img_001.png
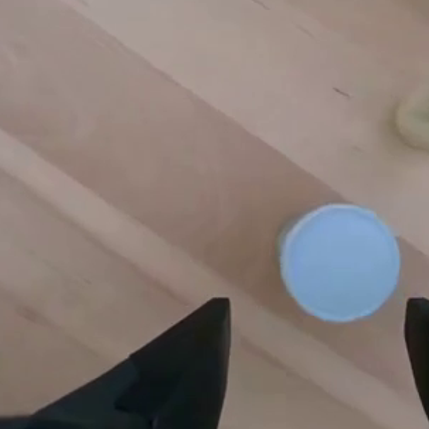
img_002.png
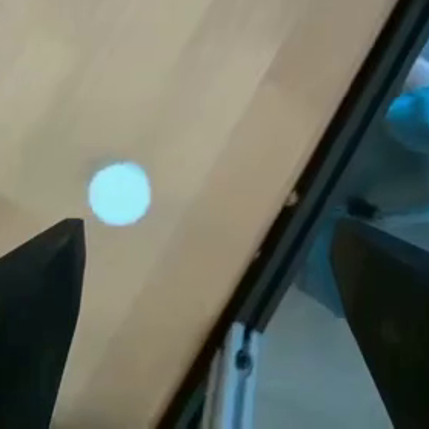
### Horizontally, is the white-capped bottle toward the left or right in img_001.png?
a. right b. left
a. right

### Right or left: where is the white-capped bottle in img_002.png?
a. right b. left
b. left

